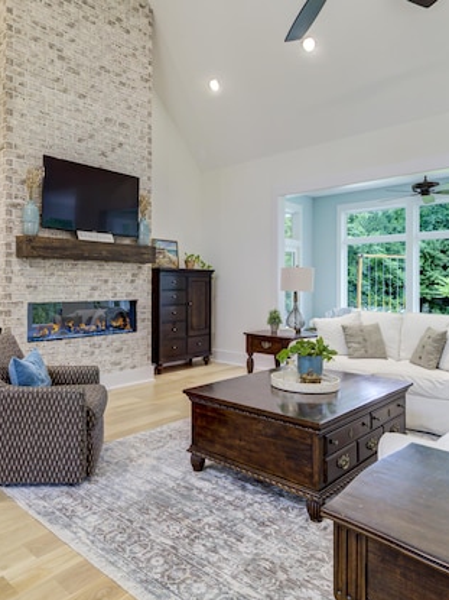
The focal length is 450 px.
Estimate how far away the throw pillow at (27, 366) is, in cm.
284.6
